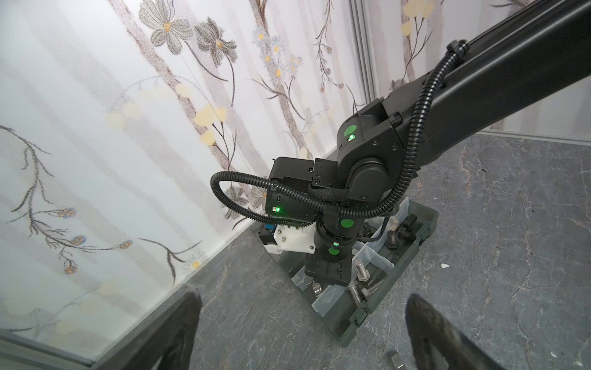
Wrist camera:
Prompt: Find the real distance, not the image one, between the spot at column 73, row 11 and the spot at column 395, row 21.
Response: 812 millimetres

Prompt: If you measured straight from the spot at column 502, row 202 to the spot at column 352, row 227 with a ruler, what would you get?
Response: 410 millimetres

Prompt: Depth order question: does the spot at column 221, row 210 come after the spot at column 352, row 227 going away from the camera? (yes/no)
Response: yes

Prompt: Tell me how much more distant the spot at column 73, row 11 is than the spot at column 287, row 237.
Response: 59 millimetres

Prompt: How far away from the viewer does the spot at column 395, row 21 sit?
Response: 681 millimetres

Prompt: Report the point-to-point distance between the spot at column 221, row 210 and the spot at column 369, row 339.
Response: 500 millimetres

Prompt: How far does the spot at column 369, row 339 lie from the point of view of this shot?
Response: 344 millimetres

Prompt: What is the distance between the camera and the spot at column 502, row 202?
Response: 432 millimetres

